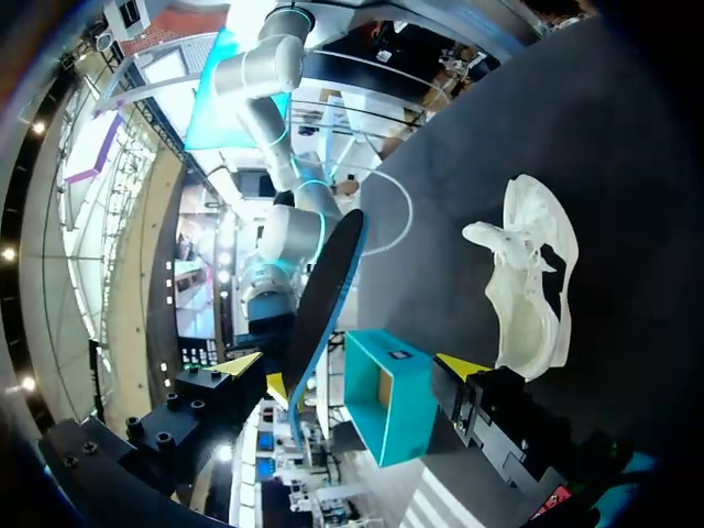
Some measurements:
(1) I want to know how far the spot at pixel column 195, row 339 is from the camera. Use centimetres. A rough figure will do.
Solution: Approx. 541 cm.
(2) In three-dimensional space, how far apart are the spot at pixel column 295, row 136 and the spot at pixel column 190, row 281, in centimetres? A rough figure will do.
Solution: Approx. 470 cm.
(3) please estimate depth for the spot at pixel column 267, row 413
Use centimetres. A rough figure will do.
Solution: Approx. 529 cm.
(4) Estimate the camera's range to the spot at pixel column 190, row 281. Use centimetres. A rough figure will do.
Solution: Approx. 535 cm.
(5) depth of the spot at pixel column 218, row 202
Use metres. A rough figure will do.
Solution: Approx. 5.58 m.
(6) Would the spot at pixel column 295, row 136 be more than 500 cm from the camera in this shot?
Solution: No.
